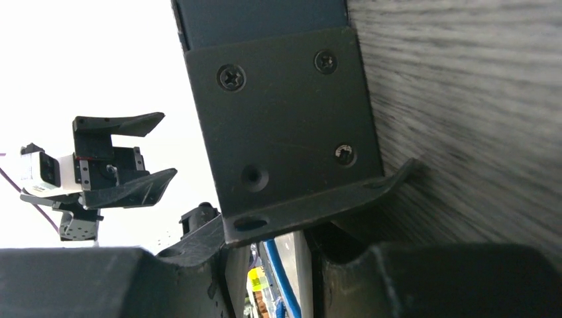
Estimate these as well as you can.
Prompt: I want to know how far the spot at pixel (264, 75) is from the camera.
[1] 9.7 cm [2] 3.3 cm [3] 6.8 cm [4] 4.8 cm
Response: 3

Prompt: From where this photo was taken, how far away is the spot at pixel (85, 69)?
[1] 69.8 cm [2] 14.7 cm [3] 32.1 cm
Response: 1

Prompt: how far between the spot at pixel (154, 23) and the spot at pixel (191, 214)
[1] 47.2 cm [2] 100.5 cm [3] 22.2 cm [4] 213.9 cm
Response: 1

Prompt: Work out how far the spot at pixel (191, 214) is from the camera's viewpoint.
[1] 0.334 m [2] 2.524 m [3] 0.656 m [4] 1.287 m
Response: 3

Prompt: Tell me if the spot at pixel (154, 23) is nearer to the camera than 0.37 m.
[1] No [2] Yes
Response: 1

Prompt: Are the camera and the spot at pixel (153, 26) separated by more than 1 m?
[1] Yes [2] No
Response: 2

